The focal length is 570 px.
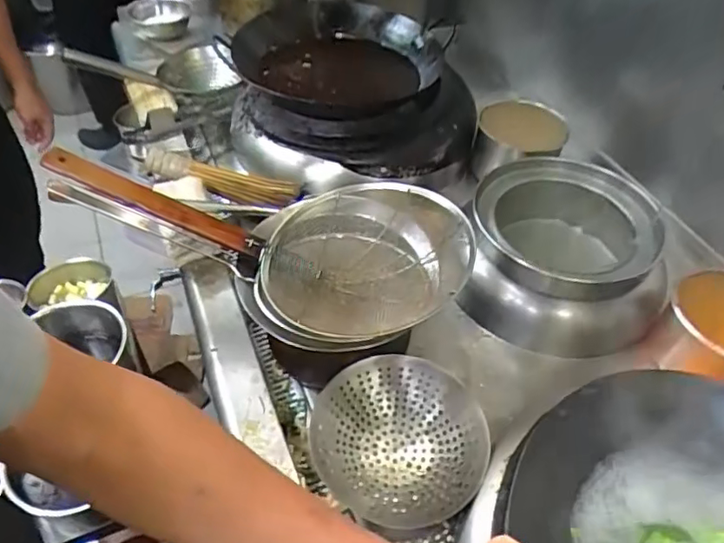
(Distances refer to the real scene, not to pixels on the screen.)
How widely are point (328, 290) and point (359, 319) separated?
98 mm

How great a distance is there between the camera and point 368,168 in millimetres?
1099

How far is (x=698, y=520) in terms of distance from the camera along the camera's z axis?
0.635m

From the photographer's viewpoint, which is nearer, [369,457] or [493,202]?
[369,457]

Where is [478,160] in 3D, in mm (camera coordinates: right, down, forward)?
(229, -219, 1129)

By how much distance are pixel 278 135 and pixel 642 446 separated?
0.831 meters

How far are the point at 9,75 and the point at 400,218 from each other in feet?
3.235

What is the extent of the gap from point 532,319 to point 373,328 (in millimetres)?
328

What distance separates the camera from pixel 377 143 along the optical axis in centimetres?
107.9

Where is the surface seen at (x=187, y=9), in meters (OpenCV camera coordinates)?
(-0.475, -0.716, 1.567)

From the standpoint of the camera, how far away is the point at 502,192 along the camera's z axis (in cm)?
98.5

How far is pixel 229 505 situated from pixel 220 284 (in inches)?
22.96

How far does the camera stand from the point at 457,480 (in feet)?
2.404

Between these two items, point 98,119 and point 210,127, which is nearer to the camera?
point 210,127

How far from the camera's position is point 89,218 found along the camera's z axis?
6.731ft

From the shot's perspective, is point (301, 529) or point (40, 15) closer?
point (301, 529)

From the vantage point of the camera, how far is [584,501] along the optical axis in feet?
2.068

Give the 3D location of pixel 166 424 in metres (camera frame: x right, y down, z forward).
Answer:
(-0.130, 0.102, 0.382)

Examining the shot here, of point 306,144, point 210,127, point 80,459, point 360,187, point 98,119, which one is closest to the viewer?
point 80,459

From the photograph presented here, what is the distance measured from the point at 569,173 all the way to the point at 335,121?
17.08 inches

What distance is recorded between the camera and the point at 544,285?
0.892m

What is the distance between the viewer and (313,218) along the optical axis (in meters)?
0.876

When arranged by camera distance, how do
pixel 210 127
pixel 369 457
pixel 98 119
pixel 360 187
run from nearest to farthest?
pixel 369 457, pixel 360 187, pixel 210 127, pixel 98 119
